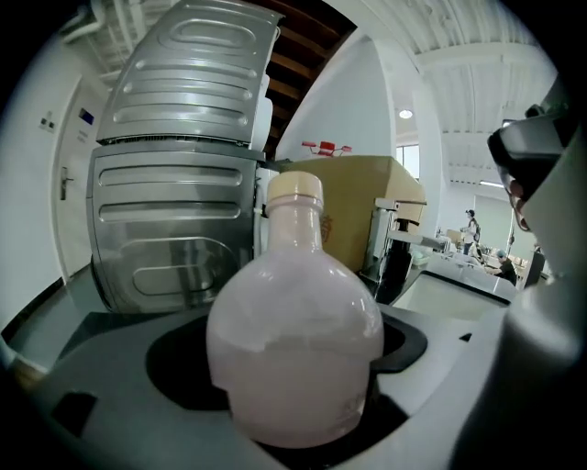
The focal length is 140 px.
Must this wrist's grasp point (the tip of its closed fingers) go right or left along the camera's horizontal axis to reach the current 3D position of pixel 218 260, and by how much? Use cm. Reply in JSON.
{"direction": "left", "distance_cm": 22.6}

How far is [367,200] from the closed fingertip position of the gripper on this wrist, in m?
0.309

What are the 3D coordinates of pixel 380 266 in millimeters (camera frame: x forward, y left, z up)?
(248, -174, -61)

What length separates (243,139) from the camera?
0.334m

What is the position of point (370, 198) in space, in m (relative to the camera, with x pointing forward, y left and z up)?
(0.312, -0.191, 0.093)

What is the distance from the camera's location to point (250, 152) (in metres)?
0.354

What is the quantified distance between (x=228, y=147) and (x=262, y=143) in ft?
0.489

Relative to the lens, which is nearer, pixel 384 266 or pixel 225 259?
pixel 384 266

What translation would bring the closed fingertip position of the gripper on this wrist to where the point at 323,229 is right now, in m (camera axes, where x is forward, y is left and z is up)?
(0.330, -0.089, 0.077)

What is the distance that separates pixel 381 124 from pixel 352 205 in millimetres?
852

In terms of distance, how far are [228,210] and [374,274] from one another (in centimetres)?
39.3

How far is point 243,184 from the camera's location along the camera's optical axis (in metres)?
0.368

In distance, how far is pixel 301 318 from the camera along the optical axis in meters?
0.061

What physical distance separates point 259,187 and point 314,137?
48.05 inches

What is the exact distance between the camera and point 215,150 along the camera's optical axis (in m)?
0.303

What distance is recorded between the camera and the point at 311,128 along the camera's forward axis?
129.2 cm

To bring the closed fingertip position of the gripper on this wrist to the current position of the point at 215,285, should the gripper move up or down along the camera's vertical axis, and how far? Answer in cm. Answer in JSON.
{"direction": "down", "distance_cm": 10.1}

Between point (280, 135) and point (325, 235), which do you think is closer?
point (325, 235)

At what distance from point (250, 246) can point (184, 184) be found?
256mm

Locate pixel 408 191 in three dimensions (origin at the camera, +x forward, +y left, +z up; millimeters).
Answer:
(348, -361, 140)

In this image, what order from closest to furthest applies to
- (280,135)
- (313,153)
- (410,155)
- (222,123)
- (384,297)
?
(384,297), (222,123), (313,153), (280,135), (410,155)

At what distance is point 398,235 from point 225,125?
491 millimetres

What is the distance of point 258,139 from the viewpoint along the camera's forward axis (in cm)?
39.6

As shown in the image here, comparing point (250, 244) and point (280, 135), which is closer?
point (250, 244)

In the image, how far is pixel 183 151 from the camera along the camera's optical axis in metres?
0.264

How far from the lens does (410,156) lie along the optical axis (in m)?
4.367

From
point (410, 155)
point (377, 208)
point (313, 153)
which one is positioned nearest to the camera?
point (377, 208)
